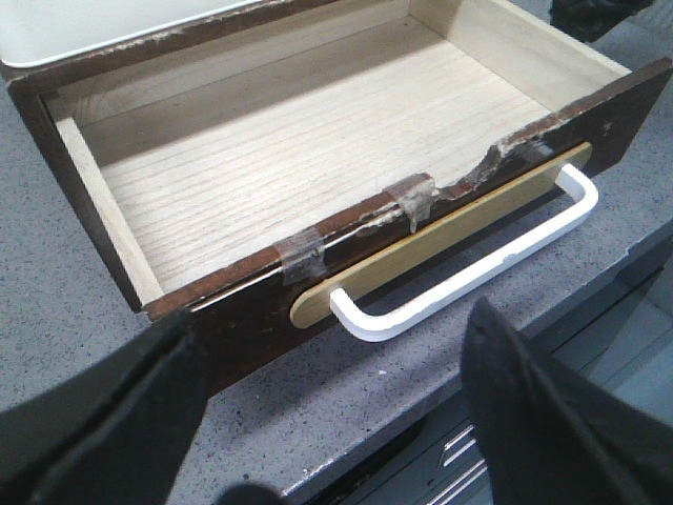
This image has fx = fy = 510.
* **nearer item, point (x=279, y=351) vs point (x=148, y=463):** point (x=148, y=463)
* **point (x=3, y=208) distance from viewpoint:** 50.3 centimeters
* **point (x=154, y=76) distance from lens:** 38.7 centimeters
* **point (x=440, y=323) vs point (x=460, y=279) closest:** point (x=460, y=279)
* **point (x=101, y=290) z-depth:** 43.2 centimeters
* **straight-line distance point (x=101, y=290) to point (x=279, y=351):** 24.2 centimeters
